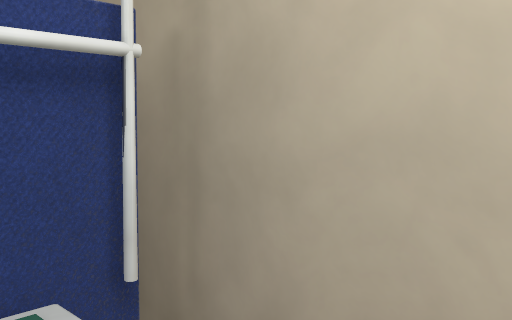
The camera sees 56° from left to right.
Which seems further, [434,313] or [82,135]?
[82,135]

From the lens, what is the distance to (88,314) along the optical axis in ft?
4.223

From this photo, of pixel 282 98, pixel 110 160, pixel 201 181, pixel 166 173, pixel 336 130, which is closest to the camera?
pixel 336 130

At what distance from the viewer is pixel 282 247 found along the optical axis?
120.7 centimetres

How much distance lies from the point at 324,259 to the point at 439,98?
44.6 centimetres

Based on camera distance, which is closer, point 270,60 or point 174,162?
point 270,60

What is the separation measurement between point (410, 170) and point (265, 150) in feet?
1.291

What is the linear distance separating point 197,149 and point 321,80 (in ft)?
1.573

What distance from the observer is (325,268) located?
1118 mm

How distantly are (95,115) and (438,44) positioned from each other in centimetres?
84.7

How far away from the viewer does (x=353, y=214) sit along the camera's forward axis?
3.464 feet

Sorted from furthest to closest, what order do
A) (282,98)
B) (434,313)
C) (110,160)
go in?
1. (110,160)
2. (282,98)
3. (434,313)

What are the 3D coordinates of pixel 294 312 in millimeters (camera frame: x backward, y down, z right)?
(-1192, 377, 95)

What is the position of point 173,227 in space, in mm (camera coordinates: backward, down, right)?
(-1524, 213, -261)

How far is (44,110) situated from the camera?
1.165 m

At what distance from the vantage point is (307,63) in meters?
1.119

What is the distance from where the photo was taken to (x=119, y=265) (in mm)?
1344

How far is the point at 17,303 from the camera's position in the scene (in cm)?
115.2

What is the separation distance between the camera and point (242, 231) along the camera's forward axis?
130.5 centimetres

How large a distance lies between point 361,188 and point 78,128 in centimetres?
72.0

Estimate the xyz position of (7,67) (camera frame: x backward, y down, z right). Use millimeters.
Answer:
(-1099, -211, -566)

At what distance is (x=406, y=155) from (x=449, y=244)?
188 millimetres

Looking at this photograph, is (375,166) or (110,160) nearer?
(375,166)
